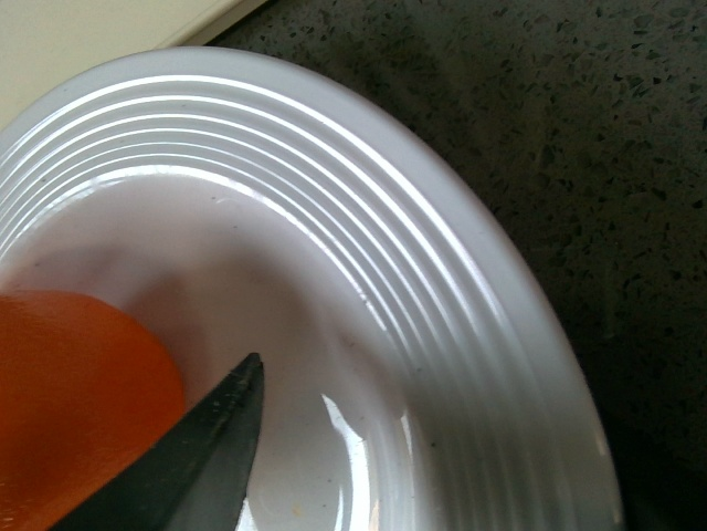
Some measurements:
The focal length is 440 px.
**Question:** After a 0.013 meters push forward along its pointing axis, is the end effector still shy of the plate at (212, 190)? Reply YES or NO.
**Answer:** YES

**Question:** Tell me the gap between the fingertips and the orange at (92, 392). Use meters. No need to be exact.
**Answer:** Distance is 0.07 meters.

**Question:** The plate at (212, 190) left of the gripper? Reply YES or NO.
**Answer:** YES

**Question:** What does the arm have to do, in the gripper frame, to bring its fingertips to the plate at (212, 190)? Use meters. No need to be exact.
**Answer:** It's 0.04 meters left, 0.03 meters up and 0.03 meters forward.

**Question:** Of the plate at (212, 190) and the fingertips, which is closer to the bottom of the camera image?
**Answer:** The fingertips are nearer the bottom of the camera image than the plate at (212, 190).

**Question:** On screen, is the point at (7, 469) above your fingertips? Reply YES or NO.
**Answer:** NO.

